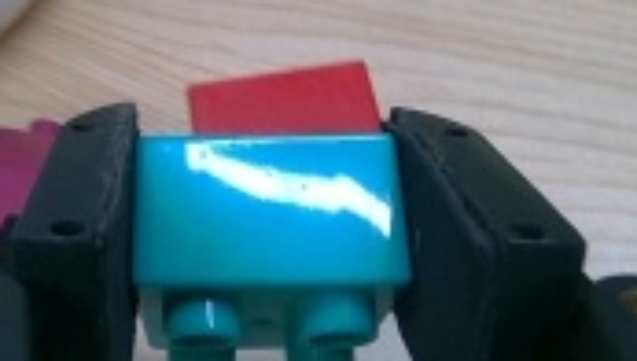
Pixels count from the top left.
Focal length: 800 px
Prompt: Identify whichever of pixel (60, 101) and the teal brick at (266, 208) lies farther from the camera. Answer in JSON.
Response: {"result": "pixel (60, 101)"}

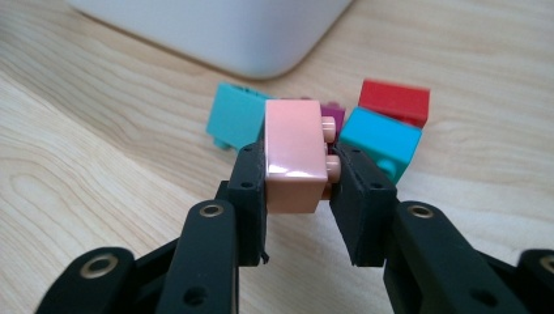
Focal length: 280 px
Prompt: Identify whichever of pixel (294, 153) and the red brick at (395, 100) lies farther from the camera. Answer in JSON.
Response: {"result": "red brick at (395, 100)"}

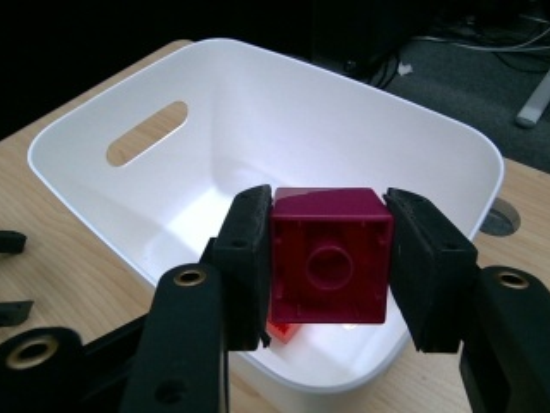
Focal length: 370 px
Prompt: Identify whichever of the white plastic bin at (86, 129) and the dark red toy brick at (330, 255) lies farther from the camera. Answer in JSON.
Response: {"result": "white plastic bin"}

